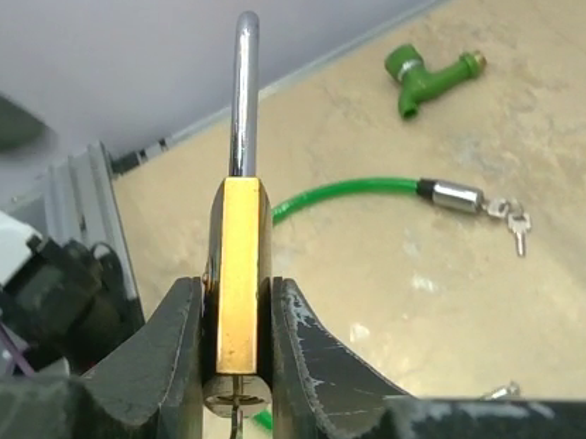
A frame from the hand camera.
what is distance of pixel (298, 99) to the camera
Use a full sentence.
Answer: Pixel (298, 99) appears at a camera distance of 73.1 cm.
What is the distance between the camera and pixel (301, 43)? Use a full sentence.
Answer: Along the camera's viewing axis, pixel (301, 43) is 79.7 cm out.
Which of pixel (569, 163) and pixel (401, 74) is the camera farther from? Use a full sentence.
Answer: Between pixel (569, 163) and pixel (401, 74), the one lying at greater depth is pixel (401, 74).
